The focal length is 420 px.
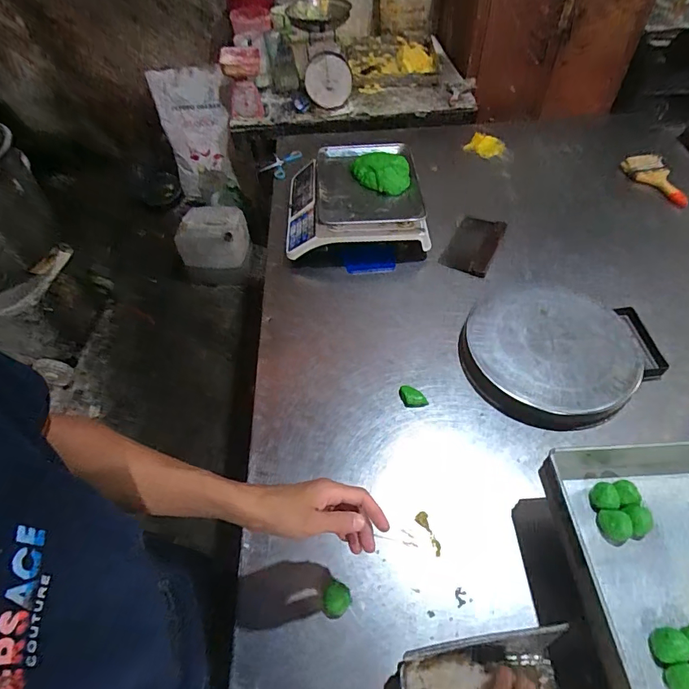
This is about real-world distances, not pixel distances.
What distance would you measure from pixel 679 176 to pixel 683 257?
284 mm

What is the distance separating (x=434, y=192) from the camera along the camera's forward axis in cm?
118.1

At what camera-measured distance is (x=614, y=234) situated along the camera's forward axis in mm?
1015

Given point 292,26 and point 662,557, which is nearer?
point 662,557

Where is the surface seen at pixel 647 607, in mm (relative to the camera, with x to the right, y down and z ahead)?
(362, 314, 504)

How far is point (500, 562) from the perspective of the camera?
609mm

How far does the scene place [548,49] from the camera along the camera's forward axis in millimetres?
1806

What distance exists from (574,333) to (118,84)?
2.648 meters

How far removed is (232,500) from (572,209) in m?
1.104

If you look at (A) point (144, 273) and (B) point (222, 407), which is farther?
(A) point (144, 273)

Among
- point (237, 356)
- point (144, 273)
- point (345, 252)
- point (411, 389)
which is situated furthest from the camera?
point (144, 273)

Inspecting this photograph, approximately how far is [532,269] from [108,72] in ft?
8.276

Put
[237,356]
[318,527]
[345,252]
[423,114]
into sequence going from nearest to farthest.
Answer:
[318,527] → [345,252] → [423,114] → [237,356]

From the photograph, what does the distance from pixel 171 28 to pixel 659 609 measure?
2832 millimetres

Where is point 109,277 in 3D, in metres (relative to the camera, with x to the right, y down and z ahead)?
(-1.128, -0.322, 2.051)

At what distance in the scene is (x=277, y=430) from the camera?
74.8 centimetres

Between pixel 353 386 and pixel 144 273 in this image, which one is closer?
pixel 353 386

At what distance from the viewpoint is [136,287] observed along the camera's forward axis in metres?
2.076

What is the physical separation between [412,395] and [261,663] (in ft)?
1.472

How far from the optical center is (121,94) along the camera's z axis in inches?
91.57

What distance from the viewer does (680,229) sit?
974 mm

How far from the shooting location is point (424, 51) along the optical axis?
2022 mm

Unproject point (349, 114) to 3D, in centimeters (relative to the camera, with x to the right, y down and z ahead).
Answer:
(2.0, -93.0, 171.0)
